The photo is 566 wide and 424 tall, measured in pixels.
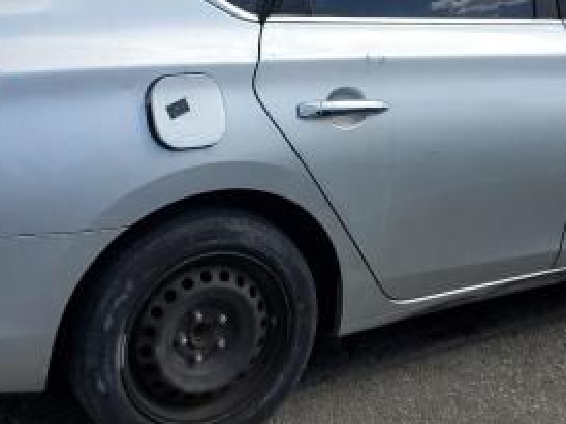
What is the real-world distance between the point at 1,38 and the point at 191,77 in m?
0.47

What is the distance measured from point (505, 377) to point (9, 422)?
155 cm

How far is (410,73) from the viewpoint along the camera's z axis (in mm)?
3050

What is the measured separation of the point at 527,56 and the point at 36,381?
5.59 feet

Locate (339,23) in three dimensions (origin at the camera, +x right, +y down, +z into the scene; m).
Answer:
(0.16, -0.52, 2.99)

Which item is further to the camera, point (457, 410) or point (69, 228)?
point (457, 410)

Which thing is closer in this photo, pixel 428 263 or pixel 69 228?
pixel 69 228

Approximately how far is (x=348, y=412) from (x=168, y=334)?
2.34 feet

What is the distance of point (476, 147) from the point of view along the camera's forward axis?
10.5 ft

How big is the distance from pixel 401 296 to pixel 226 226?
2.31 feet

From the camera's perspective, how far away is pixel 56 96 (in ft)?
8.46

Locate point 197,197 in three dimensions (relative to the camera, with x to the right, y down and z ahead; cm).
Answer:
(-22, -4, 283)

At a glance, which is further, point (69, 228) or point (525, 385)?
point (525, 385)

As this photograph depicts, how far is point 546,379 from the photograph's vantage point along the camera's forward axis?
356cm

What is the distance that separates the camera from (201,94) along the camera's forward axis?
2.74 metres

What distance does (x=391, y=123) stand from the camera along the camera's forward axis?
3017 mm

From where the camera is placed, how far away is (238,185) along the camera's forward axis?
9.23 feet

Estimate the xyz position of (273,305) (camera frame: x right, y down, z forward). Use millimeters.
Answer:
(-25, 256, 3051)

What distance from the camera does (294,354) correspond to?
311 cm

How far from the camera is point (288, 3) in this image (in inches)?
116

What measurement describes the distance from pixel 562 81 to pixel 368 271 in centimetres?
87
